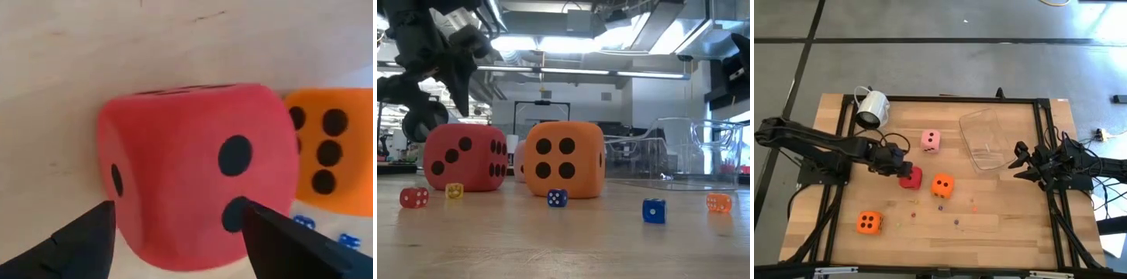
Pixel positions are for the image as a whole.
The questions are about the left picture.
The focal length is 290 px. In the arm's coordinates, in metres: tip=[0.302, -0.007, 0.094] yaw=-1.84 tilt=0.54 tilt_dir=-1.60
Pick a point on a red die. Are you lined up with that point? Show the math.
Red die: pixel (195, 178)
Going straight down, the gripper lands at: (153, 200)
Gap right in the picture ~ 0.018 m
Gap up in the picture ~ 0.008 m
Picture right, in the arm's axes = (cos(yaw), sin(yaw)) = (cos(-1.84), sin(-1.84)) = (-0.266, -0.964)
Picture up, in the arm's axes = (-sin(yaw), cos(yaw)) = (0.964, -0.266)
Move = gap right * picture right + gap up * picture up = 0.018 * (-0.266, -0.964) + 0.008 * (0.964, -0.266) = (0.003, -0.019) m
New position = tip + move = (0.302, -0.007) + (0.003, -0.019) = (0.305, -0.026) m
Distance to move = sqrt(0.003**2 + (-0.019)**2) = 0.019 m
Lined up (within 0.02 m)? 0.019 < 0.02, so yes
